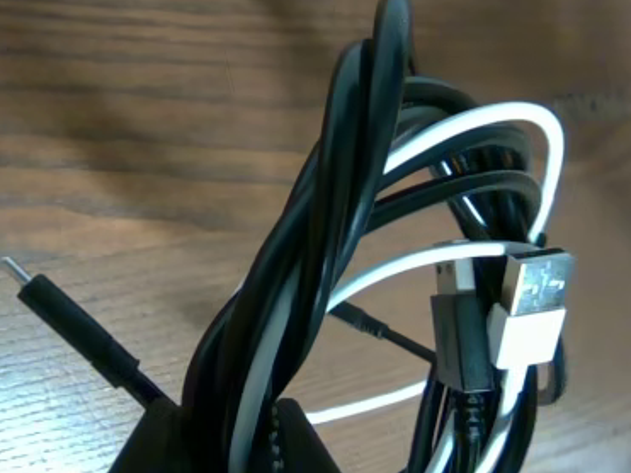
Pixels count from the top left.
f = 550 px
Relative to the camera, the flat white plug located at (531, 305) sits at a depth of 117 mm.
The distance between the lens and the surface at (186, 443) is 85 mm.
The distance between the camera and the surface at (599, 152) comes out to 362 mm.
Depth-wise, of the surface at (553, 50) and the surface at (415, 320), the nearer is the surface at (415, 320).
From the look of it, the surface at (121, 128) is 202 mm from the camera.
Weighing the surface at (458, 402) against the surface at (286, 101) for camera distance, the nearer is the surface at (458, 402).
